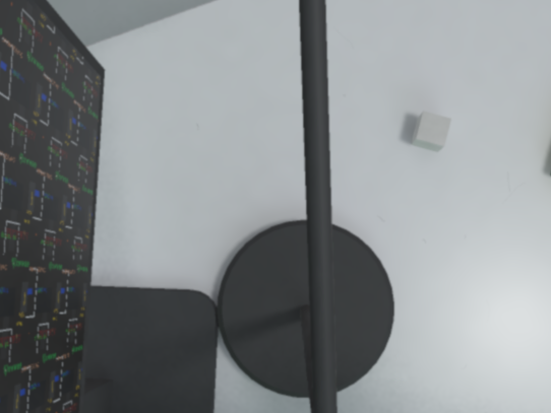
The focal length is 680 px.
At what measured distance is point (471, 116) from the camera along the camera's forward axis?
635 millimetres

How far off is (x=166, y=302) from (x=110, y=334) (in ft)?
0.186

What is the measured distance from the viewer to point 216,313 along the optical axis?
608mm

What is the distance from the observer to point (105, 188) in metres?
0.632

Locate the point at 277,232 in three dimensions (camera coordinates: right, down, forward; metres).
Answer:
(0.001, 0.024, 0.607)

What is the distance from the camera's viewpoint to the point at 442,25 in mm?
645

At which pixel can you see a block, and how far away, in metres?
(431, 131), 0.607 metres

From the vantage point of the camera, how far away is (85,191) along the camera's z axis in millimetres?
472

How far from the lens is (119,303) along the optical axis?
0.609 m

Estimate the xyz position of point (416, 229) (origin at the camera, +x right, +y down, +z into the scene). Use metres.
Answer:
(0.131, 0.022, 0.623)

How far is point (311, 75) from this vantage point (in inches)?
11.84

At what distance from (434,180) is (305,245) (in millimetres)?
137

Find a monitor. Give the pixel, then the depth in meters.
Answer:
(22,279), 0.365 meters

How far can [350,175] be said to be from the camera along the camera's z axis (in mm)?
630
